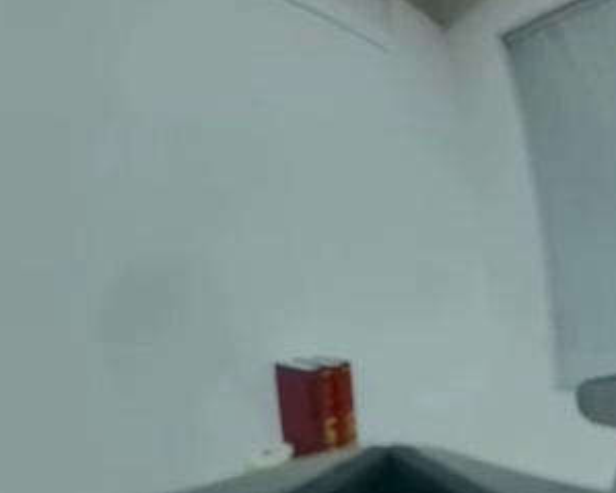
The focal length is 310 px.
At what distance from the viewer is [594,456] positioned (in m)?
0.382

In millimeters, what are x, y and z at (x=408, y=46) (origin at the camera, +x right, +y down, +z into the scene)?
(394, -891, 1222)

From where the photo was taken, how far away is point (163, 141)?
0.672 meters

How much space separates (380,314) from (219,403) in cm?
48.6

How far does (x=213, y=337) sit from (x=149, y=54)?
2.170 feet

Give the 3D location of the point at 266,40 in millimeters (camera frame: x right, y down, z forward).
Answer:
(-140, -595, 857)

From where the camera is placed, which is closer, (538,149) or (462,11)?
(538,149)

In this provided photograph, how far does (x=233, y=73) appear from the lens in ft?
2.578

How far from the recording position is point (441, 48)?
1.384m

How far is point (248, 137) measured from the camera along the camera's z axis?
0.772m

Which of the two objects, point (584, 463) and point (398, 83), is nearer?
point (584, 463)

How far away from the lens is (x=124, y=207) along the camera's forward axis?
60.9 cm

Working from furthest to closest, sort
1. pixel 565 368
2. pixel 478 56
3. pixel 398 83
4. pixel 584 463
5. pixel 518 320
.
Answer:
1. pixel 478 56
2. pixel 398 83
3. pixel 518 320
4. pixel 565 368
5. pixel 584 463

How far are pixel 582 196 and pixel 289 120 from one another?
3.361 ft

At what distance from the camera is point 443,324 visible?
0.985 m

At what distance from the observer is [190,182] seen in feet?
2.245

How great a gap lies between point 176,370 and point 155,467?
199mm

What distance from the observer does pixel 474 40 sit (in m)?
1.304

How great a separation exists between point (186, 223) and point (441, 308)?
0.833 metres

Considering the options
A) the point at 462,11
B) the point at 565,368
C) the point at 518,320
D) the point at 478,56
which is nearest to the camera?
the point at 565,368

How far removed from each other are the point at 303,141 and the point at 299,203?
18.1 centimetres

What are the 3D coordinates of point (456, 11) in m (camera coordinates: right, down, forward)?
(0.731, -1.342, 1.417)

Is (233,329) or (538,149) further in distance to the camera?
(538,149)
